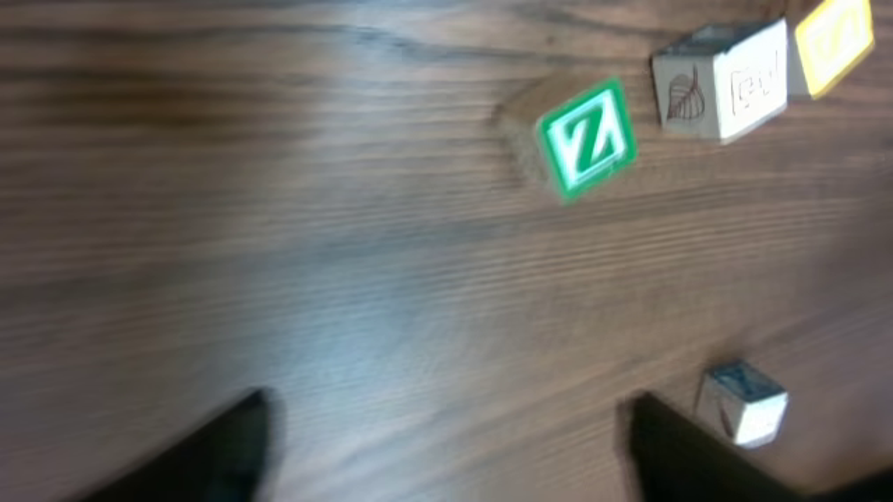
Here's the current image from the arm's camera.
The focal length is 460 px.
- From where this photo was taken, how far away is the block at (720,70)?
A: 15.3 cm B: 3.5 cm C: 7.4 cm
- A
- What lateral offset do the fingertips have to make up to be aligned with the block at (720,70)?
A: 9.4 cm right B: 9.4 cm left
- A
